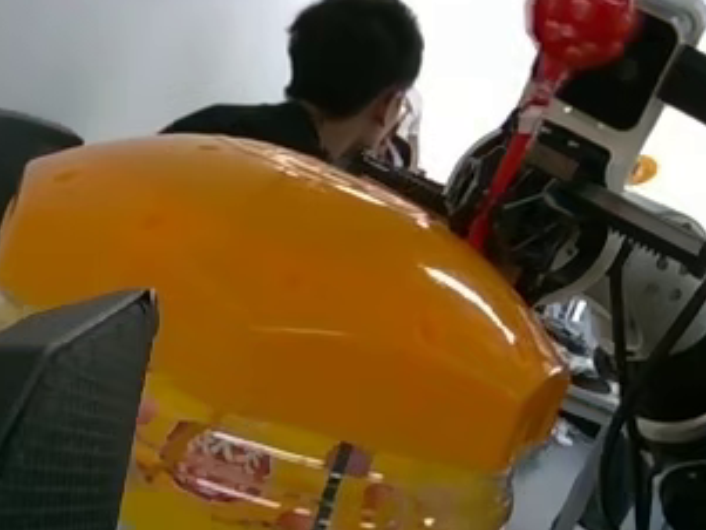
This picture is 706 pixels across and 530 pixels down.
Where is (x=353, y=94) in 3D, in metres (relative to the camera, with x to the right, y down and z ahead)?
(0.001, -0.231, 1.264)

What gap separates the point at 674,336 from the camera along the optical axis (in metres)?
0.354

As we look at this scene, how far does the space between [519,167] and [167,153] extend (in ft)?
0.368

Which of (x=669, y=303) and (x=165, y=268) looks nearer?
(x=165, y=268)

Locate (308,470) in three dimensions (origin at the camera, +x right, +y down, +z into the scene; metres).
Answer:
(-0.008, 0.039, 0.175)

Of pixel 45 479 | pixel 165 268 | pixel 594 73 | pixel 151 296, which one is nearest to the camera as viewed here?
pixel 45 479

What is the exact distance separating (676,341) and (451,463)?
0.206 meters

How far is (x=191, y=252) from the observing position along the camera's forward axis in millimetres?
181

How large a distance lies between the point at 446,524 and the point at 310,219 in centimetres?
6.8

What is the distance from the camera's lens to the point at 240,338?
172 millimetres

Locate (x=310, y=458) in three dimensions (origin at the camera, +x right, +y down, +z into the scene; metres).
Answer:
(-0.008, 0.036, 0.174)

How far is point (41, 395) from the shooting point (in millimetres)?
73

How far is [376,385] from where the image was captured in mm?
177

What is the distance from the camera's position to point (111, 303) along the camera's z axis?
96mm

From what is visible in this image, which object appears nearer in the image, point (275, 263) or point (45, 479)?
point (45, 479)

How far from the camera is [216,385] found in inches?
6.73

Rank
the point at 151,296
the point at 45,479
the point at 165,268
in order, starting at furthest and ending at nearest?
1. the point at 165,268
2. the point at 151,296
3. the point at 45,479

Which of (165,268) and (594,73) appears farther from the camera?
(594,73)

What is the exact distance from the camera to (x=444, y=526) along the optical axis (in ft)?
0.615

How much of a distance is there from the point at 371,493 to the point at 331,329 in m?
0.033

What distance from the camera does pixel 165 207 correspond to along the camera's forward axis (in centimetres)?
18.8

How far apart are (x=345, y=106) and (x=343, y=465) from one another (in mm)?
1125

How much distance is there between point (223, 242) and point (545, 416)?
84 millimetres
